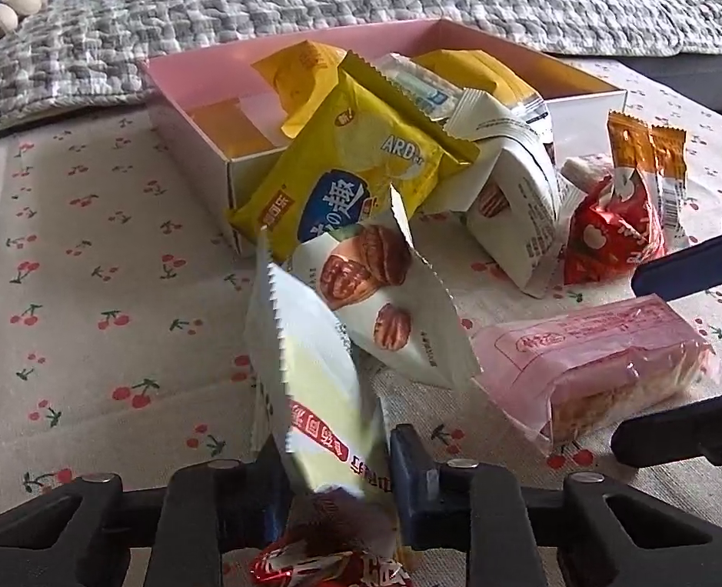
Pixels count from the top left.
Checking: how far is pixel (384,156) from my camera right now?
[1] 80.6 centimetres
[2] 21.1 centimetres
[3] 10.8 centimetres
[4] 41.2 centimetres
[2]
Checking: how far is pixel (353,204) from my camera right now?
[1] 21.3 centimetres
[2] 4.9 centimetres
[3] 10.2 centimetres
[1]
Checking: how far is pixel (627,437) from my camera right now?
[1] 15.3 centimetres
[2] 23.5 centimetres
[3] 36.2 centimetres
[1]
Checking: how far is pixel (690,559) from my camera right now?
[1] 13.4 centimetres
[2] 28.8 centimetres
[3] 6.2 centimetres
[3]
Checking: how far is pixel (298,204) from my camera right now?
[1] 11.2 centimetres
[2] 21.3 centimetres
[2]
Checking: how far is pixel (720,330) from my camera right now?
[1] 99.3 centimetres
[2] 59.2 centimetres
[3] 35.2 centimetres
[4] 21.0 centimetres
[4]
